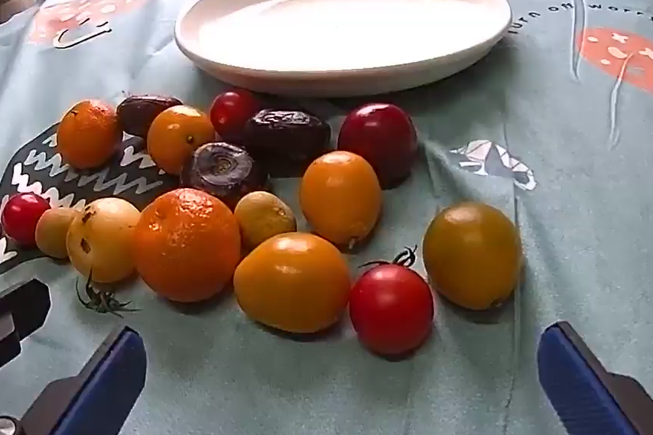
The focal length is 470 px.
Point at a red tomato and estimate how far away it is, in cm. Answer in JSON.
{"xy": [391, 308], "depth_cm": 15.4}
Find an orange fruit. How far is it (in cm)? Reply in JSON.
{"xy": [187, 238], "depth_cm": 16.7}
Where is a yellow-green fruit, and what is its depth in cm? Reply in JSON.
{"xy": [472, 245], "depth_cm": 16.1}
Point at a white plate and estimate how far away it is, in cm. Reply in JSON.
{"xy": [340, 25], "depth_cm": 36.6}
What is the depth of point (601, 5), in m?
0.38
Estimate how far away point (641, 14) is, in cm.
36.1
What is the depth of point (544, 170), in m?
0.22
